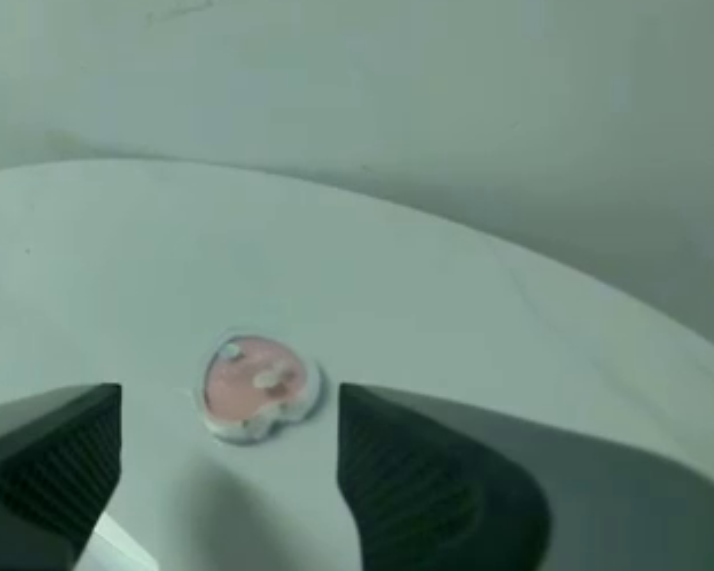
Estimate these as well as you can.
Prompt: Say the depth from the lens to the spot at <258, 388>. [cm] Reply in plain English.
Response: The distance between the lens and the spot at <258, 388> is 14.9 cm.

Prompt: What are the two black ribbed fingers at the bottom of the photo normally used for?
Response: Gripping and holding objects

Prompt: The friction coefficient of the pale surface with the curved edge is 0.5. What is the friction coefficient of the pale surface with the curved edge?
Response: The friction coefficient of the pale surface is 0.5.

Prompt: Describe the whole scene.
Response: A small pink item with a white rim lies on a pale surface with a curved edge. Two black ribbed gripper fingers reach in from the bottom, and a white corner of something shows at the lower left. The area beyond the curved edge is plain and pale, and the picture has a greenish tint.

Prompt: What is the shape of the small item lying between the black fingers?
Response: It is roughly round with a notch in its lower edge.

